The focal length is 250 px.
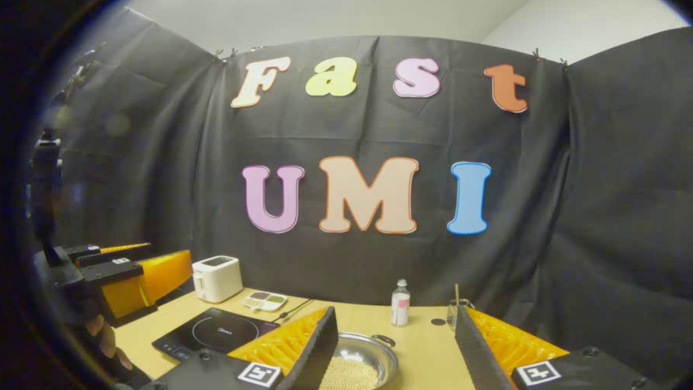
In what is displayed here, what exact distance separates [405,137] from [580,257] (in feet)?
2.840

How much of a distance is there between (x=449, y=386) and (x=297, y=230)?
0.816m

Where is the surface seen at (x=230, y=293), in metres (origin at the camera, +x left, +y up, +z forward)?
(0.514, -0.446, 0.883)

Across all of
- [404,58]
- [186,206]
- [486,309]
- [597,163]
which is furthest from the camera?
[186,206]

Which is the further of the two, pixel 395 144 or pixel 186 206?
pixel 186 206

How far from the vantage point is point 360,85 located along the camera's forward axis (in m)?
0.938

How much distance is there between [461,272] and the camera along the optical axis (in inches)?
33.08

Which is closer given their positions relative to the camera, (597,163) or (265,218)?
(597,163)

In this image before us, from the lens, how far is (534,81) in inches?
29.79

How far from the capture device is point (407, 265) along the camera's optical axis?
2.918 feet

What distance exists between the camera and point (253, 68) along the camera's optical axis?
1059mm

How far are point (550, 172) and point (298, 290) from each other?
47.43 inches

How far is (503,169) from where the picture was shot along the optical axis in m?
0.804

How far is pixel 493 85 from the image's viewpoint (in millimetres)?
809

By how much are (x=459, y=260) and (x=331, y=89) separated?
0.950 metres

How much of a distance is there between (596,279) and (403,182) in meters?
0.851

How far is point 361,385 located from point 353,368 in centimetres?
7.6

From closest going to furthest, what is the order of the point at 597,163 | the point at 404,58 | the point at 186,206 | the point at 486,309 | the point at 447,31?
the point at 597,163
the point at 486,309
the point at 404,58
the point at 186,206
the point at 447,31

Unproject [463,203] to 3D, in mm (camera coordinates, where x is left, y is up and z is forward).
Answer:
(-428, -35, 834)

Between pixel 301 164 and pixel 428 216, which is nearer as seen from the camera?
pixel 428 216

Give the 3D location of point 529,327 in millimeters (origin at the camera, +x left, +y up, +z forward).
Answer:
(-768, -665, 706)

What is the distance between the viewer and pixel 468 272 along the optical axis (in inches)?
32.69

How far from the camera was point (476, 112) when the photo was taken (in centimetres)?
82.9
